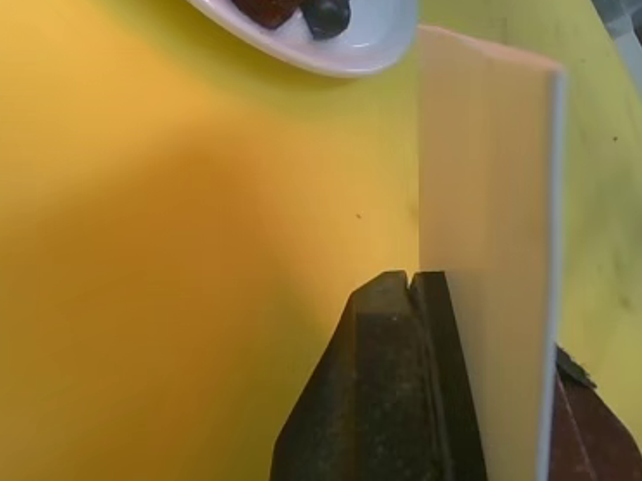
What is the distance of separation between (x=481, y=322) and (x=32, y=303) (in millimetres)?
63

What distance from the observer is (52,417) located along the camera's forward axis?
0.091 m

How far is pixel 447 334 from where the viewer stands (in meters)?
0.070

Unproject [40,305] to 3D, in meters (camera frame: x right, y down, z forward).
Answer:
(-0.038, 0.009, 0.095)

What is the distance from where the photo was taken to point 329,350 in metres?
0.075

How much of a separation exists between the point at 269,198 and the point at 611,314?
0.167 meters

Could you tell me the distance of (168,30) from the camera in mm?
131

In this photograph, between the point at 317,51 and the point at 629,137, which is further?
the point at 629,137

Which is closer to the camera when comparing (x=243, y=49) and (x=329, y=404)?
(x=329, y=404)

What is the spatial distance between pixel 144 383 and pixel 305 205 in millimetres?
53

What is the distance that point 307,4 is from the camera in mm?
133

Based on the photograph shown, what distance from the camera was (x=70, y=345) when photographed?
0.096m

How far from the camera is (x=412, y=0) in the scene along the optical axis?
0.586 feet

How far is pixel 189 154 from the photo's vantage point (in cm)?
12.3

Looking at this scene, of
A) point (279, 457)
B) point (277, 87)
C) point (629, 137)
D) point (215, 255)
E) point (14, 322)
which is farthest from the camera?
point (629, 137)

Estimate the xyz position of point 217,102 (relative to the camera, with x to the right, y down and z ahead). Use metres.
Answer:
(-0.020, -0.026, 0.133)

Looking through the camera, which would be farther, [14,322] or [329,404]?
[14,322]

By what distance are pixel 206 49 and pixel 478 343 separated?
3.75 inches

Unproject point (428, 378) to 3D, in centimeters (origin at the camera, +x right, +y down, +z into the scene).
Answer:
(1.0, 1.3, 6.6)

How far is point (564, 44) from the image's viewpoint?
34.0cm

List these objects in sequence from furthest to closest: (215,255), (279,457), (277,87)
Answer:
(277,87), (215,255), (279,457)

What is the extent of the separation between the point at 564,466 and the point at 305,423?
0.080 ft

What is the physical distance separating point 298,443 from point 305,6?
0.094 m
